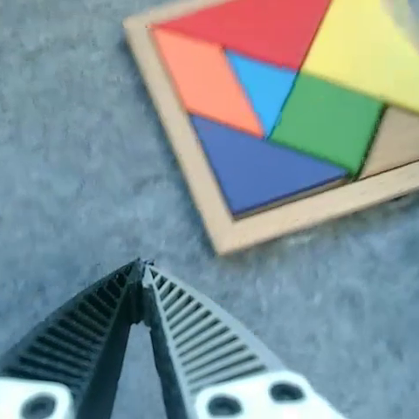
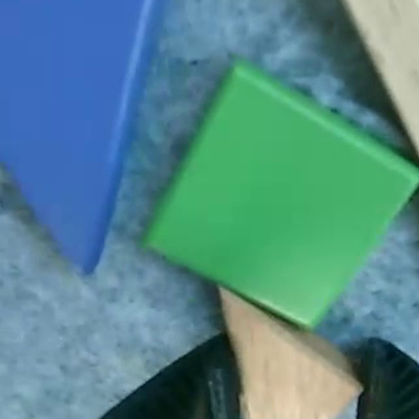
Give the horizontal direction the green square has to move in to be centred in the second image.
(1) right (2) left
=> 2
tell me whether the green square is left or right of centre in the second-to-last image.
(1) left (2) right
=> 2
